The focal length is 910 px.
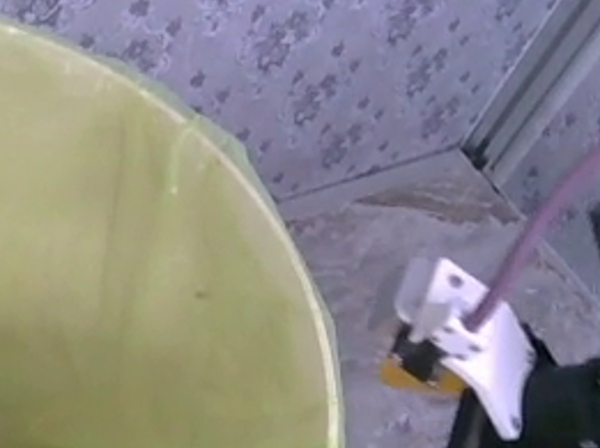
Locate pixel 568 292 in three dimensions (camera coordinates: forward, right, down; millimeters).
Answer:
(774, 221, 58)

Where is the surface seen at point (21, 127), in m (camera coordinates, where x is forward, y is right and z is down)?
(0.329, -0.103, -0.036)

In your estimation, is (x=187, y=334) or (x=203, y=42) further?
(x=203, y=42)

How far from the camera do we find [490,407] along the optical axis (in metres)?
0.398

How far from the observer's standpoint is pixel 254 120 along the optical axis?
0.637 metres

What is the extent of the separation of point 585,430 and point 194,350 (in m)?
0.179

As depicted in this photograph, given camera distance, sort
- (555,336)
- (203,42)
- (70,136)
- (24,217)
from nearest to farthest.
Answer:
(70,136) → (24,217) → (203,42) → (555,336)

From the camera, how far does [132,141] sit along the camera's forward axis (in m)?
0.313

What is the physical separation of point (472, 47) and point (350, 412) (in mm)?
313

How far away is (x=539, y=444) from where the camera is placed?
409mm

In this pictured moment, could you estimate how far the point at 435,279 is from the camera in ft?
1.314

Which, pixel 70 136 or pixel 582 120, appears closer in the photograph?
pixel 70 136

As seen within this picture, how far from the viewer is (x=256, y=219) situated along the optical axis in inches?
11.39

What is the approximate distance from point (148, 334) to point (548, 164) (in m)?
0.597

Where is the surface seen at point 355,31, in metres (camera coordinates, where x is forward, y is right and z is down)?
(0.627, 0.035, -0.129)

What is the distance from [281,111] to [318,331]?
39.8 centimetres

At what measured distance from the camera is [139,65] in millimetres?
520

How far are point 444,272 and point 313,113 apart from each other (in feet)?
0.969

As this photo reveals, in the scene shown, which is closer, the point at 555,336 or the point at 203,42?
the point at 203,42

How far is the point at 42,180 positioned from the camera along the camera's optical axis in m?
0.342

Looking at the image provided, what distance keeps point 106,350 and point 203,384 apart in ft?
0.224

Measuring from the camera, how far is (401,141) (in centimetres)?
80.3

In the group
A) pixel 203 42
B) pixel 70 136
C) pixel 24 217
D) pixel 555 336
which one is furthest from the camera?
pixel 555 336
